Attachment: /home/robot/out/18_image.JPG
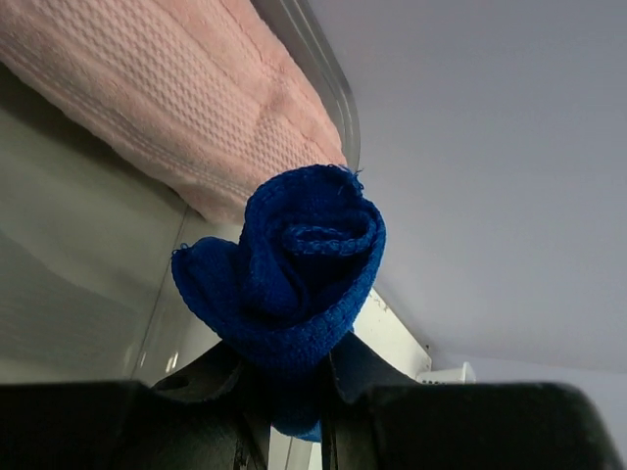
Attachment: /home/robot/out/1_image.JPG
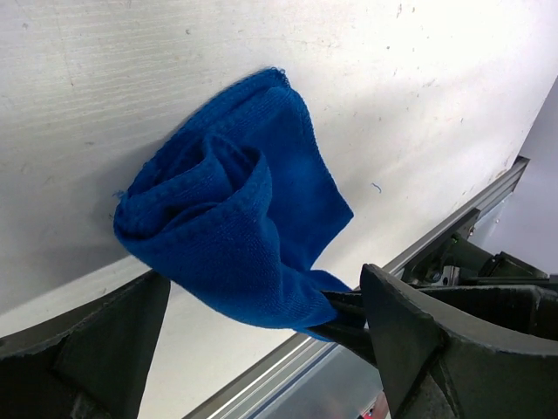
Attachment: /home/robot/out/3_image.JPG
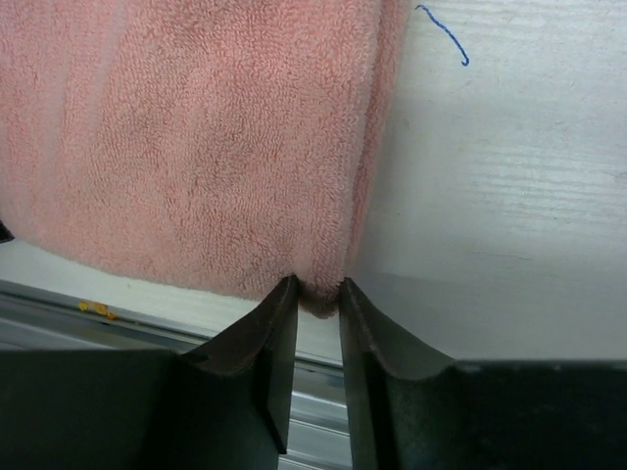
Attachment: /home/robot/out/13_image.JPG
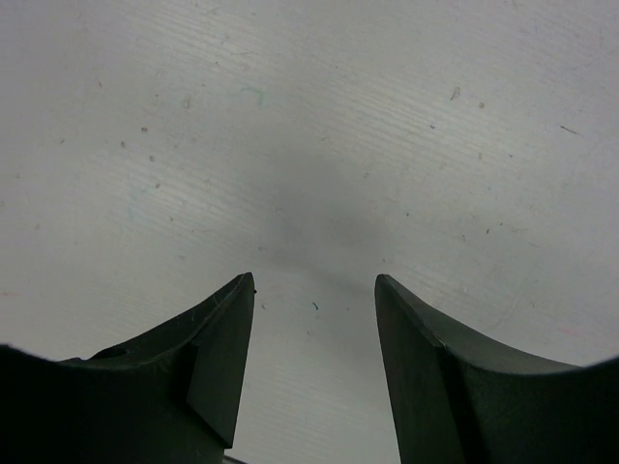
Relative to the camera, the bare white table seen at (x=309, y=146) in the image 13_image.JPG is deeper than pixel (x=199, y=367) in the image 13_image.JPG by 12.8 centimetres.
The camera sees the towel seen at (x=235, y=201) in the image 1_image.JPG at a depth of 12.2 centimetres.
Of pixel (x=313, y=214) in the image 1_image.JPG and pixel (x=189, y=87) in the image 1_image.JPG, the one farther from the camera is pixel (x=313, y=214) in the image 1_image.JPG.
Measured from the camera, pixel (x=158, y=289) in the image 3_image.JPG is 19.4 centimetres away.
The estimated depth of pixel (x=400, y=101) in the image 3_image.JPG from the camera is 13.2 centimetres.
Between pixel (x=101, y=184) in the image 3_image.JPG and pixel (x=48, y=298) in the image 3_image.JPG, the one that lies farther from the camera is pixel (x=48, y=298) in the image 3_image.JPG.
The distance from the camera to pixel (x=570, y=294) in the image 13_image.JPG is 21.9 centimetres.
